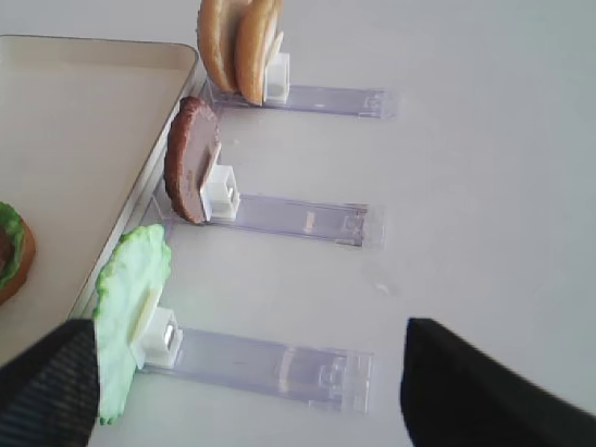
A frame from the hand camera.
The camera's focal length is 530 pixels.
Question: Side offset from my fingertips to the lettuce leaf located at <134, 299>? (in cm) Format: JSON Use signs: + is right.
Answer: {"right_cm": -6.6}

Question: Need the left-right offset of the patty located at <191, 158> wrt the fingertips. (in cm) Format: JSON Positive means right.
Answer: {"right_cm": -3.9}

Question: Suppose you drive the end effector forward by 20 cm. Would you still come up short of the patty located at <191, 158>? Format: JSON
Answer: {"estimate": true}

